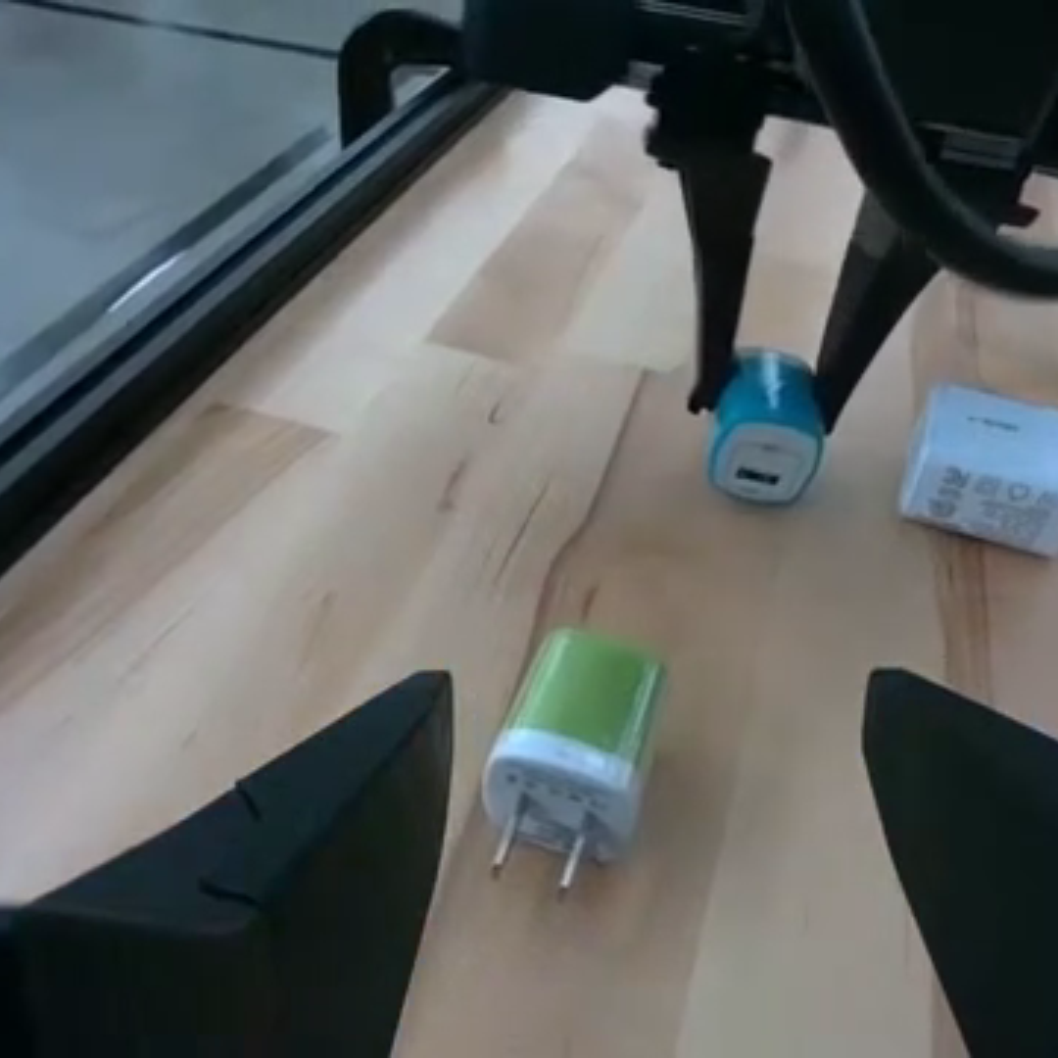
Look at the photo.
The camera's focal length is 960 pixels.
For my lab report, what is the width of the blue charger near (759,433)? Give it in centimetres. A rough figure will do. 3 centimetres, roughly.
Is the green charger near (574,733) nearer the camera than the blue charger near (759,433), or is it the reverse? The green charger, it seems.
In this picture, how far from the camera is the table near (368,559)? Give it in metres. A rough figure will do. Approximately 0.24 metres.
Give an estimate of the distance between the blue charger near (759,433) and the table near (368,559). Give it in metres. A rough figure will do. Roughly 0.11 metres in a straight line.
